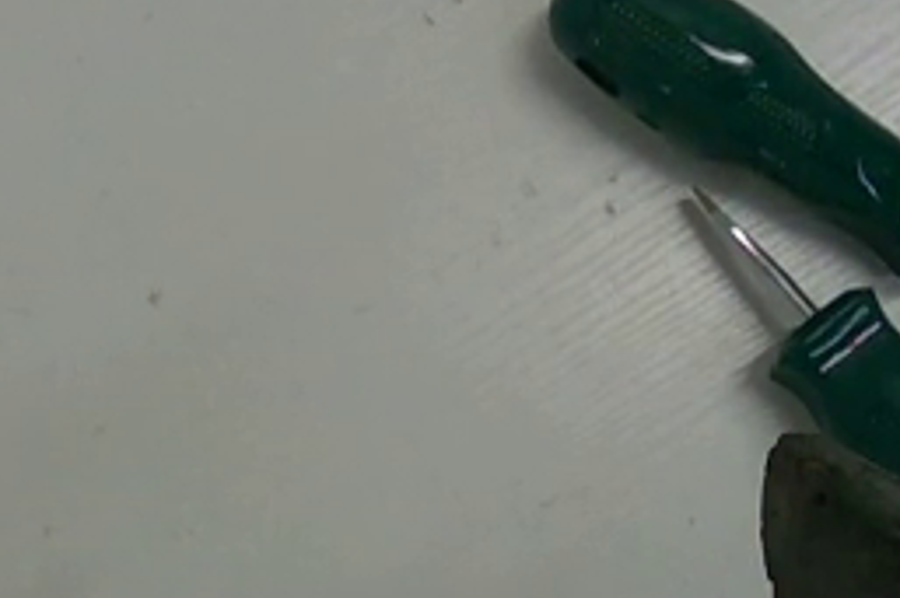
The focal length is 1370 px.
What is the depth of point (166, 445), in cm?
29.5
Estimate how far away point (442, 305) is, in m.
0.295
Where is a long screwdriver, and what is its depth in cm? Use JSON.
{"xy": [702, 68], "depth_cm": 26.9}
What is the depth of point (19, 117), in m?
0.306
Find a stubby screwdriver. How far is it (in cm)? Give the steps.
Position in the image: (849, 365)
Opposite edges: (816, 425), (897, 333)
Size in the image = sqrt((897 - 816)^2 + (425 - 333)^2) = 123 px
Actual size ≈ 2.4 cm
Distance from the camera = focal length * actual size / size in the image = 1370 * 2.4 / 123 = 26.7 cm
